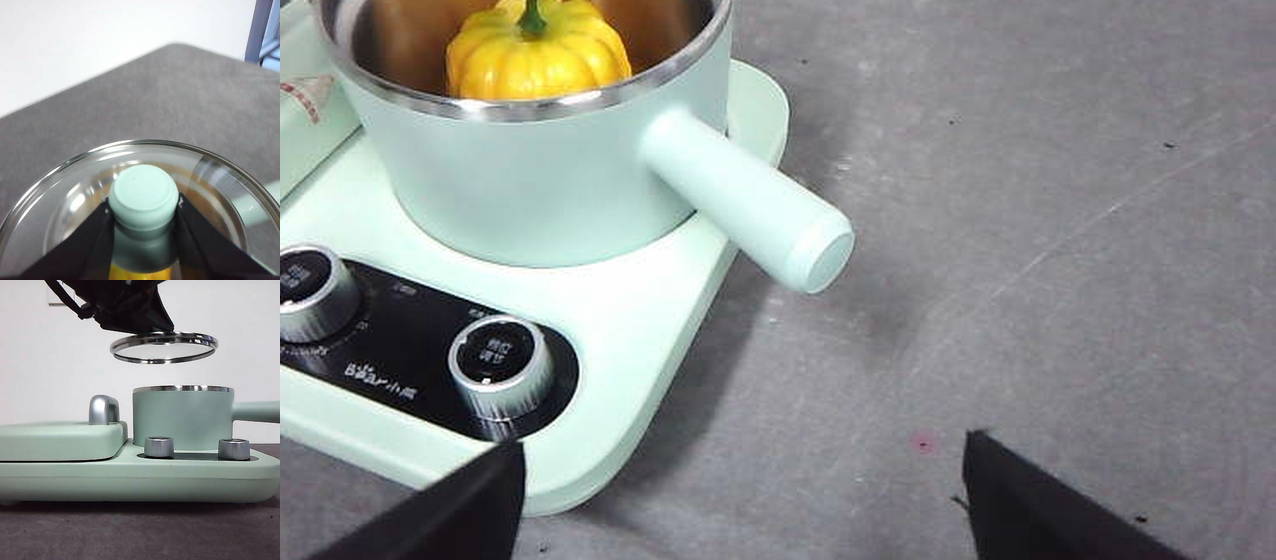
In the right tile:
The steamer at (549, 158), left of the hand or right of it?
Left, I think.
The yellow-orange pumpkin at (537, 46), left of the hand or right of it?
Left, I think.
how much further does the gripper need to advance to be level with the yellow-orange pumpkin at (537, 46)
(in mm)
239 mm in the pointing direction.
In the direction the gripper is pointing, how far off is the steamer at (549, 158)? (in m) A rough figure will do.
0.17 m or so.
